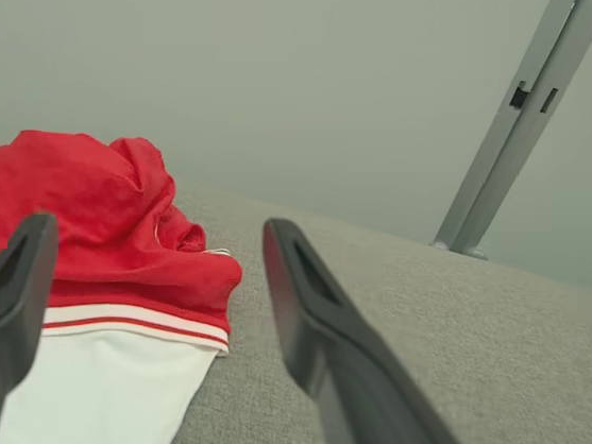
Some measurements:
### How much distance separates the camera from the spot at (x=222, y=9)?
approx. 601 mm

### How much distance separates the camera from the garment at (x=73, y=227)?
approx. 280 mm

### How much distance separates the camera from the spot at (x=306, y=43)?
approx. 651 mm

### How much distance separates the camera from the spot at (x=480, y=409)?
approx. 321 mm

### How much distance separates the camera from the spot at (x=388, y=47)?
approx. 683 mm

